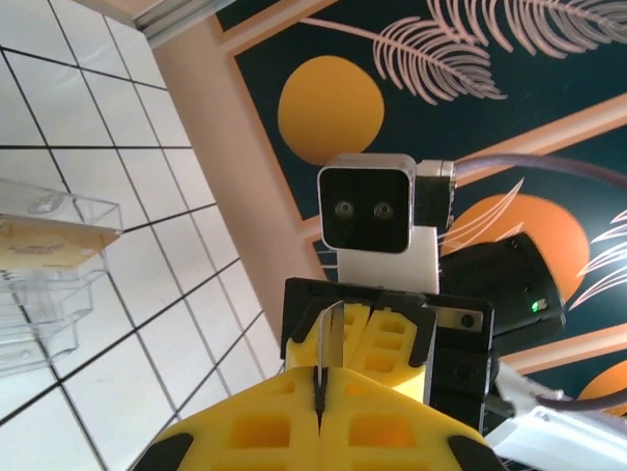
The spot at (200, 150) and the spot at (371, 194): which one is nearer to the camera? Return JSON.
=> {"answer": "spot at (371, 194)"}
Let me know whether the spot at (43, 215) is farther from the camera than 19 cm. Return JSON.
=> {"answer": true}
Measured from the camera, is the spot at (157, 144) farther than the spot at (496, 213)? Return JSON.
=> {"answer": false}
camera to the spot at (232, 279) distance pls
Answer in centimeters. Return JSON.
=> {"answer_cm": 65.3}
More than 70 cm between the camera and the spot at (166, 252)? Return JSON.
=> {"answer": false}
Give the 3D distance separating the spot at (43, 215) and the spot at (200, 150). Answer in centimeters. Return JSON.
=> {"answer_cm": 40.3}
Distance, the spot at (371, 194) to the spot at (232, 279)? Answer in centimeters. Return JSON.
=> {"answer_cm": 50.2}
